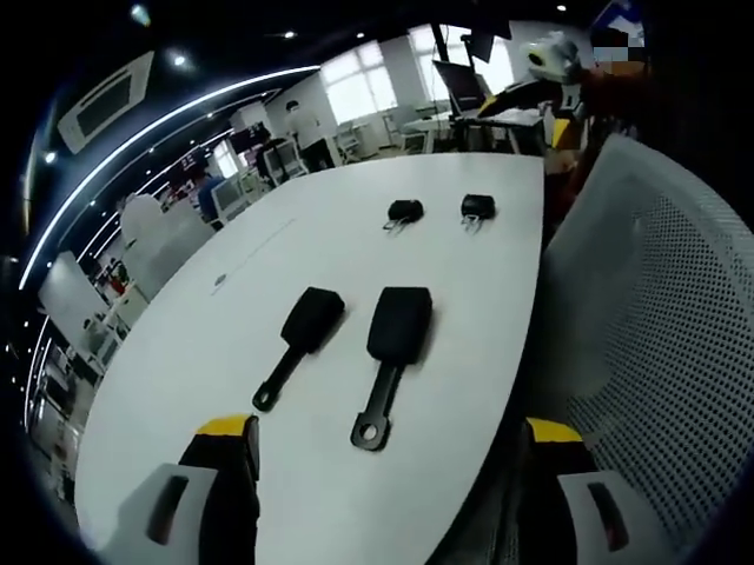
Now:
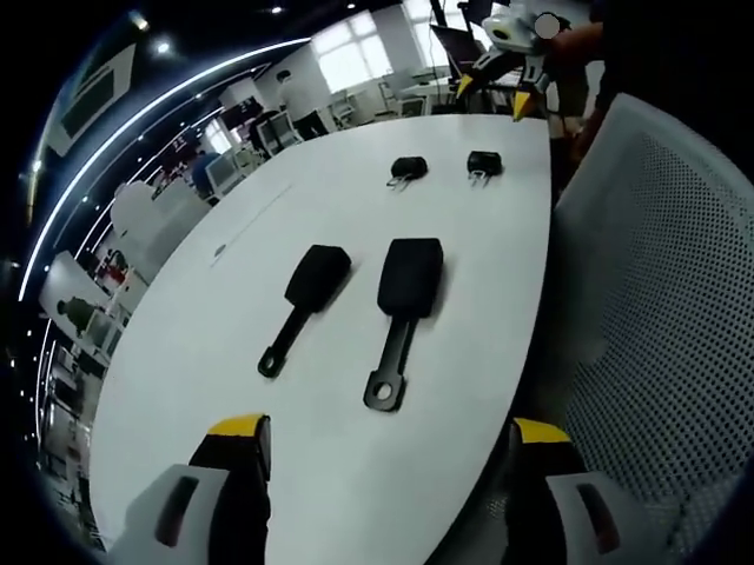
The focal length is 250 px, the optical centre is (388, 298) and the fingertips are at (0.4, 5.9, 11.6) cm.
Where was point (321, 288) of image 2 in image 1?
[315, 330]
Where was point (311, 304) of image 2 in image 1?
[305, 345]
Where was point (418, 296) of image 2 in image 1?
[406, 345]
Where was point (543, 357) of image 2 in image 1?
[529, 395]
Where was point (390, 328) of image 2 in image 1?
[378, 373]
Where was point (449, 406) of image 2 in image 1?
[431, 447]
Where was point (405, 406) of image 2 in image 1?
[390, 446]
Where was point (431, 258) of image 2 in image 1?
[420, 307]
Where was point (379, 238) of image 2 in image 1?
[373, 282]
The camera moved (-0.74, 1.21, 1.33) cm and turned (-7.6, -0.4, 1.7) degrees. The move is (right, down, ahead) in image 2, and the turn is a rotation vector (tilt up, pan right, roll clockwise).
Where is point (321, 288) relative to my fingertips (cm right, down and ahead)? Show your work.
In image 1: (315, 330)
Lens distortion: too large to triangulate
Depth ≈ 25.1 cm
Right of the camera ≈ -7.0 cm
Down from the camera ≈ -1.0 cm
From the fingertips = (right, down, depth) - fingertips = (-7.0, -1.0, 25.1) - (0.4, 5.9, 11.6) = (-7.4, -6.9, 13.5) cm
Between the fingers? no
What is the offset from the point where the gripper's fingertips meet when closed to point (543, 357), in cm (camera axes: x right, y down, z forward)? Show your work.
In image 1: (529, 395)
Lens distortion: too large to triangulate
Depth ≈ 17.6 cm
Right of the camera ≈ 12.9 cm
Down from the camera ≈ 4.9 cm
From the fingertips = (right, down, depth) - fingertips = (12.9, 4.9, 17.6) - (0.4, 5.9, 11.6) = (12.5, -1.0, 6.0) cm
Between the fingers? no
